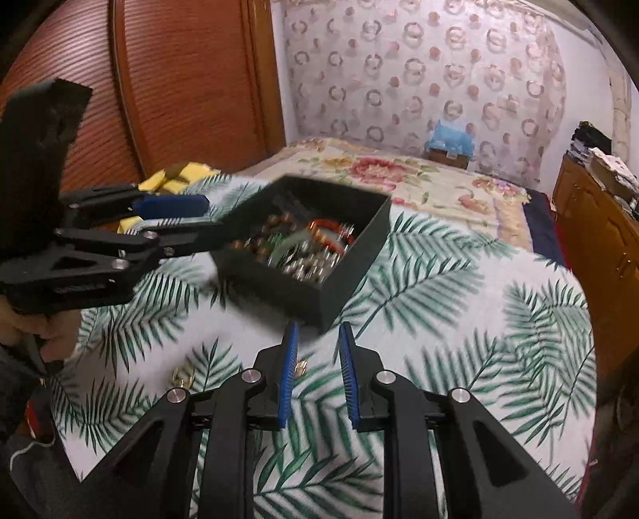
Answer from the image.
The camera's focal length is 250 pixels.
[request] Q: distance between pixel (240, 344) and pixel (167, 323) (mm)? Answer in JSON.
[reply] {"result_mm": 86}
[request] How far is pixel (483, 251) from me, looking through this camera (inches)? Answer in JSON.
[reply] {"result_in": 9}
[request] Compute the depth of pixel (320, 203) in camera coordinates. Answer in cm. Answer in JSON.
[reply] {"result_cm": 26}
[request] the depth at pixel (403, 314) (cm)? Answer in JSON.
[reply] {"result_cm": 19}
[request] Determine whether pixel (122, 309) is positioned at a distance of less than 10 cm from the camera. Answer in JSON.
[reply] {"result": false}
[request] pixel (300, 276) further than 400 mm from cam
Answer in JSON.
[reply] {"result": false}
